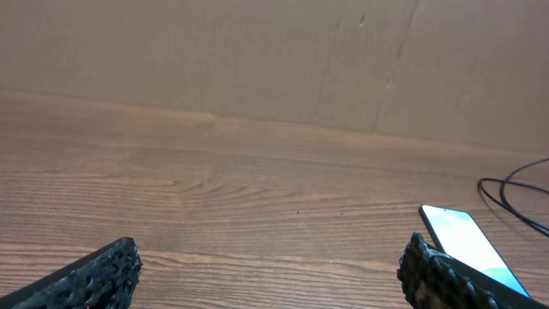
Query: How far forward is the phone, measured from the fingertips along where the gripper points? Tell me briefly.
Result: 8.0 in from the fingertips.
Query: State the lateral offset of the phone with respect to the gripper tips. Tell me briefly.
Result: Should be 9.6 in right.
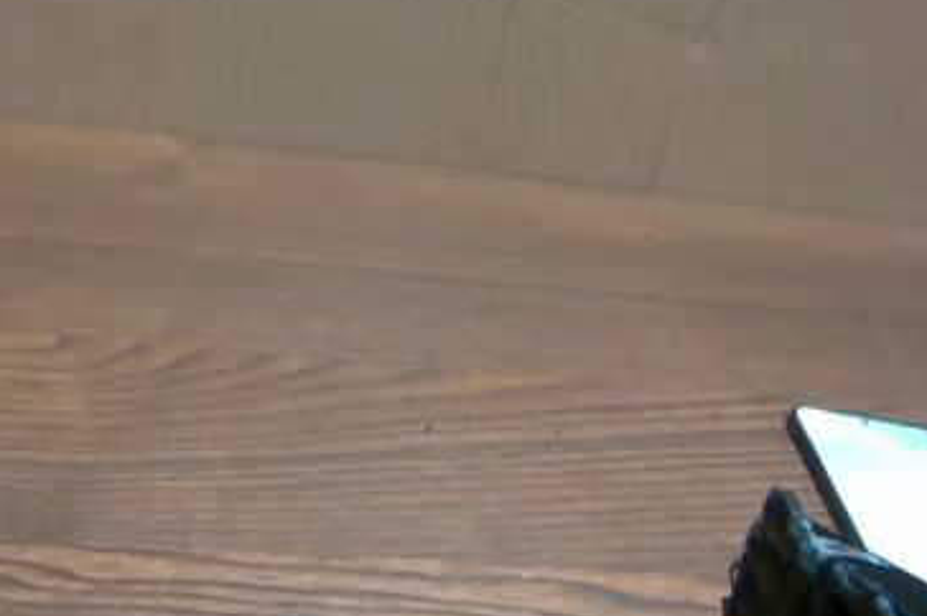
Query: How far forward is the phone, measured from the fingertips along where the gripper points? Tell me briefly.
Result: 8.1 in from the fingertips.
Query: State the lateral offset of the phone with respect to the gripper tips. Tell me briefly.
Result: Should be 9.5 in right.
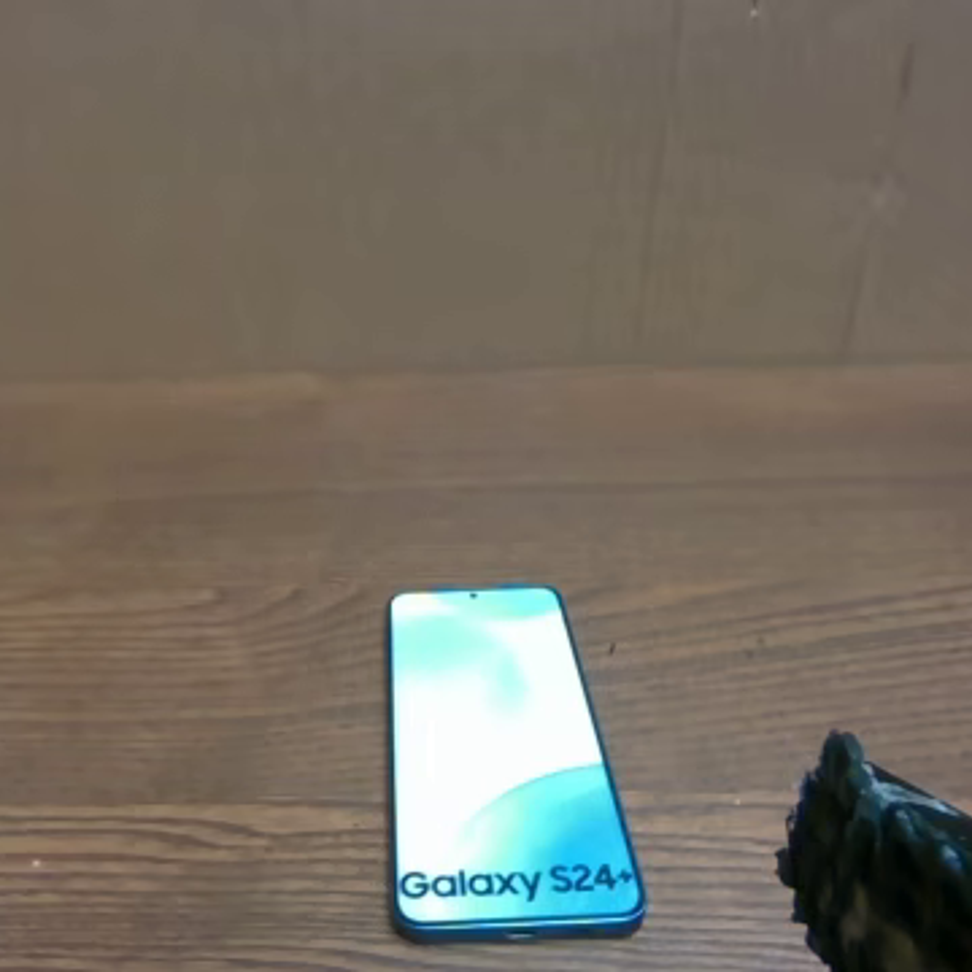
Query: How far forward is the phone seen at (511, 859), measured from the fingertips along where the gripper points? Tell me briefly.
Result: 4.7 in from the fingertips.
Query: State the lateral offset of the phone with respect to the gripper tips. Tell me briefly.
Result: Should be 1.4 in right.
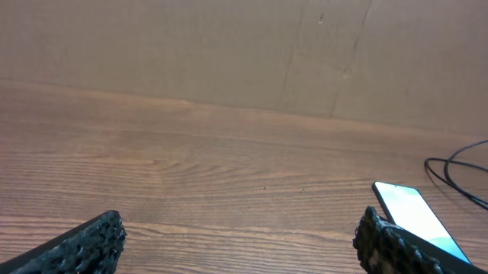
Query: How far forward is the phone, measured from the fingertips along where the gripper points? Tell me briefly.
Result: 8.1 in from the fingertips.
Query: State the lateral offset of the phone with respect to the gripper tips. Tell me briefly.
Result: Should be 9.5 in right.
